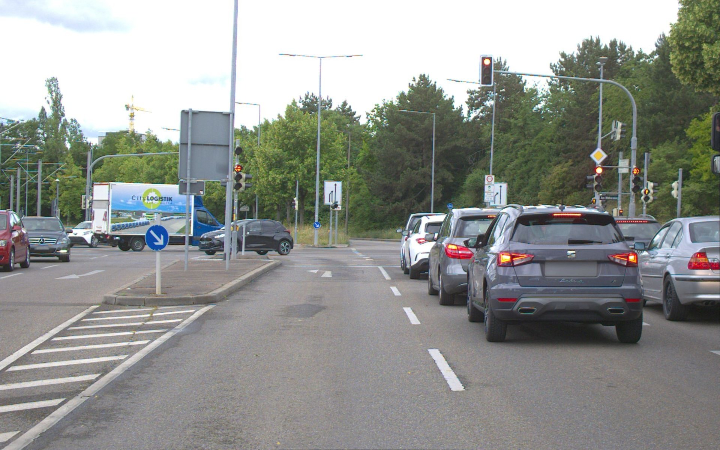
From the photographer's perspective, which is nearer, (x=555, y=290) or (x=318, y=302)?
(x=555, y=290)

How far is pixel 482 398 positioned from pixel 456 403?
0.93 ft

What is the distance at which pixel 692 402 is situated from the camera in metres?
10.2

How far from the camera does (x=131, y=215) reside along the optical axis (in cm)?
6226

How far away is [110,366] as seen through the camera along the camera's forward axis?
1210 centimetres

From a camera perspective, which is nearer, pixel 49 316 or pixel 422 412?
pixel 422 412

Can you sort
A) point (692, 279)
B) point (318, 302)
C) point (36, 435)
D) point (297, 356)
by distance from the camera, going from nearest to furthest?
point (36, 435), point (297, 356), point (692, 279), point (318, 302)

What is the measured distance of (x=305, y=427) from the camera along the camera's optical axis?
887cm

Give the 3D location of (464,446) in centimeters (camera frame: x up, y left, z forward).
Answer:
(-145, -69, 830)

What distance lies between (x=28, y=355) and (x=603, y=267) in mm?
6015

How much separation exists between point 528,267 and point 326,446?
19.5 feet

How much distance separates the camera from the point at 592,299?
44.7 ft

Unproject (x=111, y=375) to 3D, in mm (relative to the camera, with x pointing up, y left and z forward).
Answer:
(-1368, 2187, 11418)

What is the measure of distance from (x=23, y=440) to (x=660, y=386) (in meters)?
5.51

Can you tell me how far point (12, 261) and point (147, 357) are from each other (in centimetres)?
2022

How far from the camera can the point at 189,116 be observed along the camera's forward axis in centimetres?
2953

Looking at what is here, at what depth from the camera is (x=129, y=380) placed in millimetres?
11209

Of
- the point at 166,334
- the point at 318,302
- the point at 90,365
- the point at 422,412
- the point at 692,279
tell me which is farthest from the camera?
the point at 318,302

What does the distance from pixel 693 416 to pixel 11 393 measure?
5.37 m

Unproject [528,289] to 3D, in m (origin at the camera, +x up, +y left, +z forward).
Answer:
(-0.73, -1.83, 13.69)

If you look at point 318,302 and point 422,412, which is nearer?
point 422,412

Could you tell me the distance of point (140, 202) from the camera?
6242cm

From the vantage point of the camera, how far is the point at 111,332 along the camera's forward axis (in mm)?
15442
